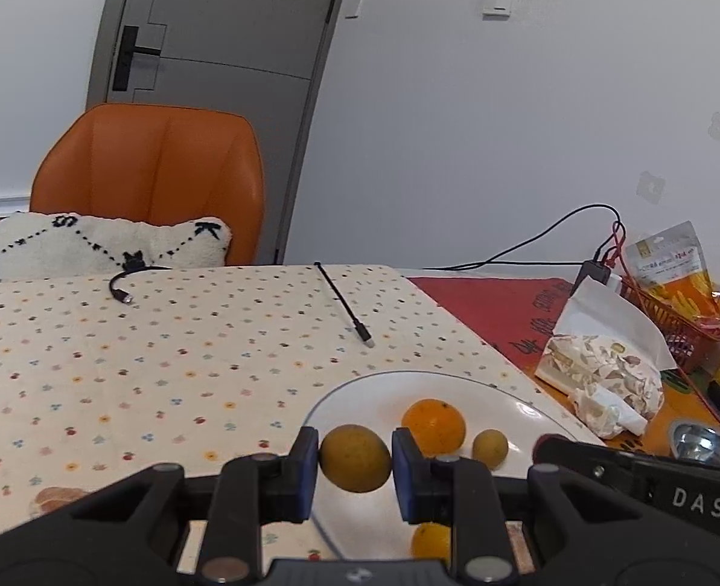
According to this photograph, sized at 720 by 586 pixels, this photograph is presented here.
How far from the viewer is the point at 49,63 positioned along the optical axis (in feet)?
3.537

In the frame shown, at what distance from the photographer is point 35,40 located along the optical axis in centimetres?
100.8

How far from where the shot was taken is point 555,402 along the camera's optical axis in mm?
389

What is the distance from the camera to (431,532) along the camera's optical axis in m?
0.195

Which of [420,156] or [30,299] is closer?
[30,299]

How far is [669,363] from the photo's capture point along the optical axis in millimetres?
363

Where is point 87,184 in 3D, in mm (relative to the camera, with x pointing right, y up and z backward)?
(-526, 221, -739)

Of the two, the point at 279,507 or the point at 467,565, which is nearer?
the point at 467,565

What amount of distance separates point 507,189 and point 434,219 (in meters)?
0.255

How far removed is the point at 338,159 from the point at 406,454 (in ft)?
5.118

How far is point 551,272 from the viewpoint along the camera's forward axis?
3.043ft

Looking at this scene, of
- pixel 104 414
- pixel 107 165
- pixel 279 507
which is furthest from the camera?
pixel 107 165

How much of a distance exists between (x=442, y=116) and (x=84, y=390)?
1.145 metres

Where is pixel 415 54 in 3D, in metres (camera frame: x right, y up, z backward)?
(0.168, 0.734, -1.233)

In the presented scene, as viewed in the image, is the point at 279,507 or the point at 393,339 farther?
the point at 393,339

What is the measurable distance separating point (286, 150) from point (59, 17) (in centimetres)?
105.5

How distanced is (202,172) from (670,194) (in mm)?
897

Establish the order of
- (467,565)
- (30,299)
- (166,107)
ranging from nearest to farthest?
1. (467,565)
2. (30,299)
3. (166,107)

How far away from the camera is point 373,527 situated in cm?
22.3

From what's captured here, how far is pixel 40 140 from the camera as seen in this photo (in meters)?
1.179

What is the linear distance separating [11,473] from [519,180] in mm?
1055

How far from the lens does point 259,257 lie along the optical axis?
1908mm

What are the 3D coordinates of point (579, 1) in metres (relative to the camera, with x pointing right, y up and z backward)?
(0.501, 0.686, -0.783)
